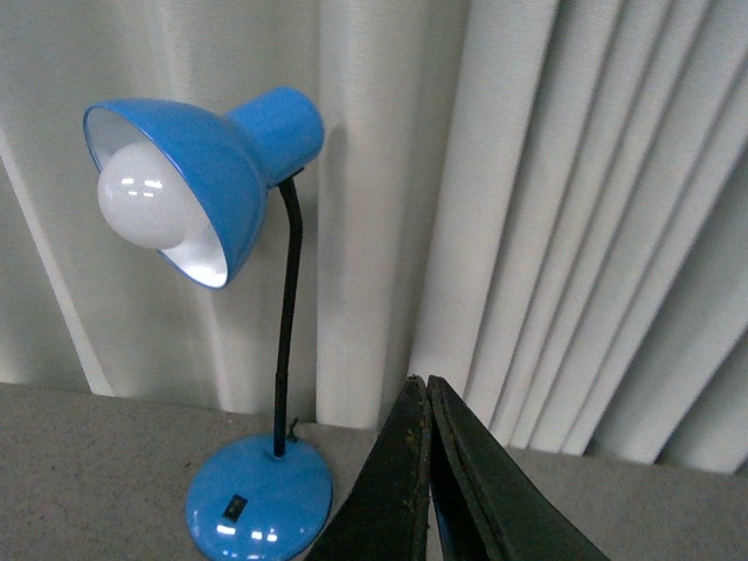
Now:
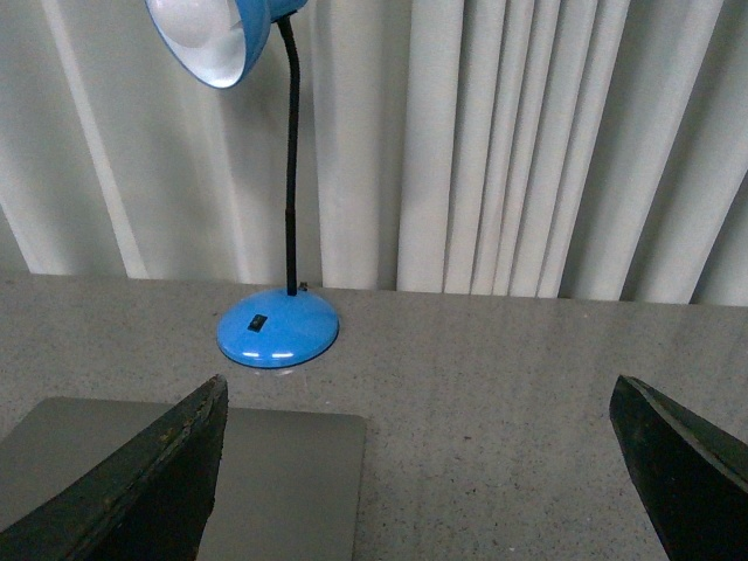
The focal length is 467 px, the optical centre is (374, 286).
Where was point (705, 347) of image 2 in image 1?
out of view
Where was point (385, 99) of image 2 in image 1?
[404, 243]
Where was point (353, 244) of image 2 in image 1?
[354, 388]
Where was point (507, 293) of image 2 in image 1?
[527, 446]
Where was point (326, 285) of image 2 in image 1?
[320, 421]
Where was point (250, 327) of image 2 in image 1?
[226, 515]
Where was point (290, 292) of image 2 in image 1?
[276, 451]
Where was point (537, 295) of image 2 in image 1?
[561, 450]
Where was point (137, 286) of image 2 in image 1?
[98, 411]
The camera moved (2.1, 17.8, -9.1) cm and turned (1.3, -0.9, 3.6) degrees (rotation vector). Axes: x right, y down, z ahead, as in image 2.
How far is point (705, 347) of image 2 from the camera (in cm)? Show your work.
Same point in image 1: out of view, so can't triangulate
Depth by eye ≈ 53.1 cm
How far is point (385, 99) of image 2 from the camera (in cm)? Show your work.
Same point in image 1: (404, 243)
Lens distortion: small
Corrected for the turn = (404, 243) rotated by (-1.3, 0.9, -3.6) degrees = (409, 252)
Parallax in y = 252 − 99 = 153 px
Pixels from centre = 252 − 286 = -34 px
Depth = (focal length × move down − pixels from centre × move ahead) ÷ parallax = (467 × 17.8 − (-34) × (-9.1)) ÷ 153 = (8312.6 − 309.4) ÷ 153 = 8003.2 ÷ 153 = 52.3 cm
